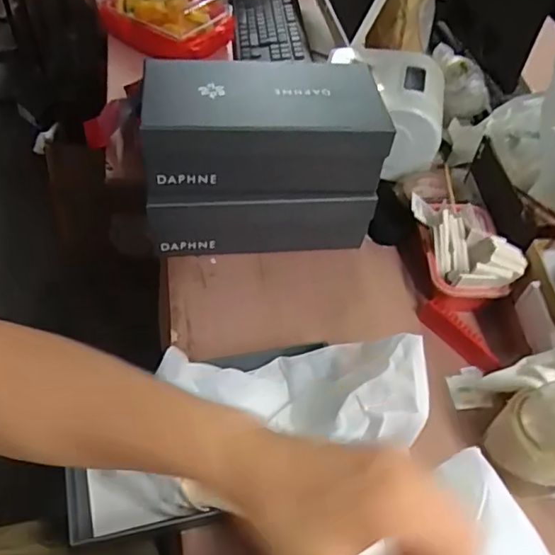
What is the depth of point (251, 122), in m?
0.662
